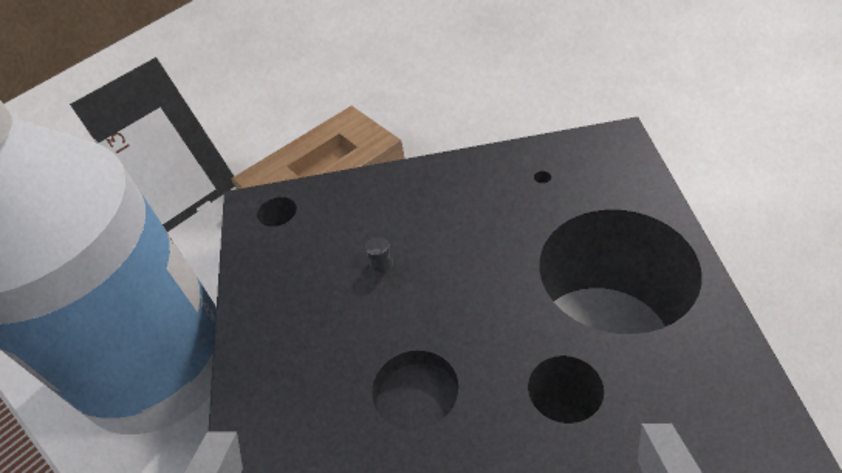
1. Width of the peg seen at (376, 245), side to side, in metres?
0.008 m.
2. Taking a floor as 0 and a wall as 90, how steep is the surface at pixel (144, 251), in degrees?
90 deg.
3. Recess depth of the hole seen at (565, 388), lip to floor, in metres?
0.032 m.
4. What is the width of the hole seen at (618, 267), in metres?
0.052 m.
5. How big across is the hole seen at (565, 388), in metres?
0.022 m.
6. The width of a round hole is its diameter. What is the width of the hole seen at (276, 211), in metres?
0.015 m.
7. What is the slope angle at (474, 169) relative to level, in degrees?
0 deg.
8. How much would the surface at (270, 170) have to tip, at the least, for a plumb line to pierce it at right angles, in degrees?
0 deg.
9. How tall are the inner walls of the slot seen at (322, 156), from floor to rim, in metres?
0.007 m.
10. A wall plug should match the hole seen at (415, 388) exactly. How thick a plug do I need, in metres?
0.026 m.
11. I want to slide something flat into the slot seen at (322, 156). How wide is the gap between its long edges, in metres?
0.015 m.
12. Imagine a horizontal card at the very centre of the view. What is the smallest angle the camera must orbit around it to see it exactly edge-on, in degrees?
49 deg.
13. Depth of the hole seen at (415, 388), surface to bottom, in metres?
0.008 m.
